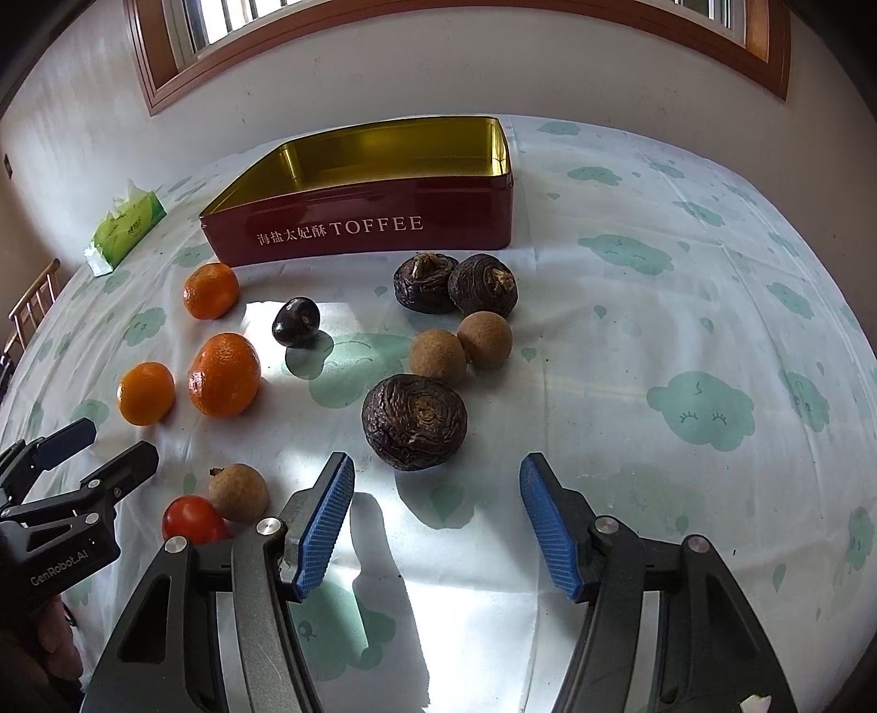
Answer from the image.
Of the dark cherry at (296, 322) and the big wrinkled dark fruit at (415, 421), the larger object in real life is the big wrinkled dark fruit.
compared to the red tomato at (192, 519), the red toffee tin at (384, 220) is more to the right in this shot.
Relative to the red toffee tin at (384, 220), the dark cherry at (296, 322) is, in the camera's directions, 0.038 m to the left, 0.067 m down and 0.031 m back.
Vertical direction in the photo, the dark cherry at (296, 322) to the red tomato at (192, 519): down.
the depth move for the red tomato at (192, 519) to reach the dark cherry at (296, 322), relative to the camera, is farther
Which way the big wrinkled dark fruit at (415, 421) moves to reach the red tomato at (192, 519), left or right in the image: left.
